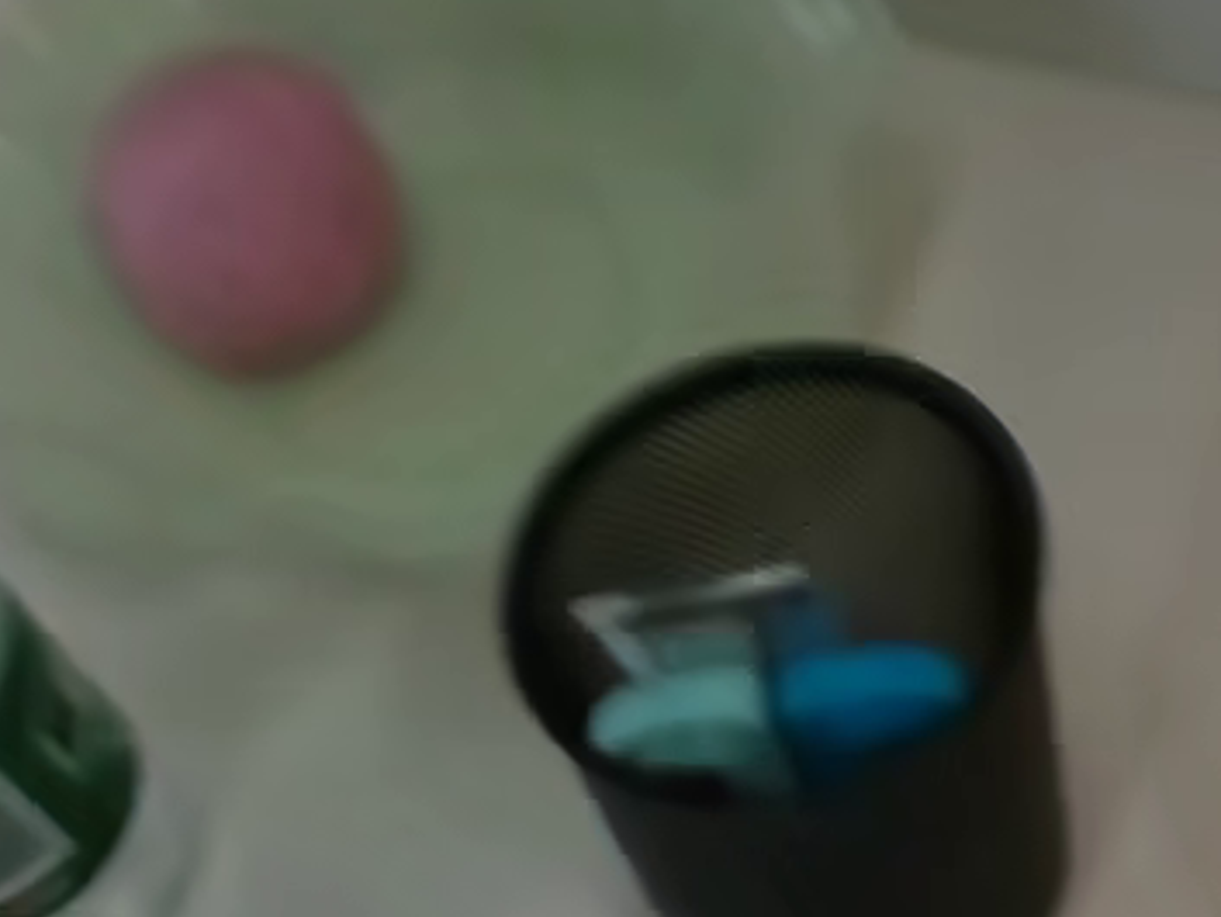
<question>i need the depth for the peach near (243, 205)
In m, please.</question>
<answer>Roughly 0.439 m</answer>
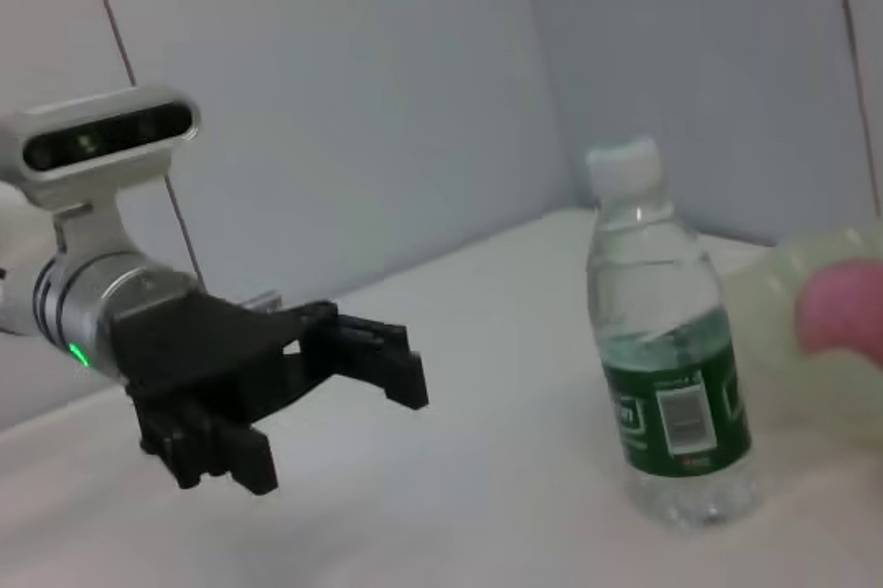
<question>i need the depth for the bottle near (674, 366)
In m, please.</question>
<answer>Roughly 0.439 m</answer>
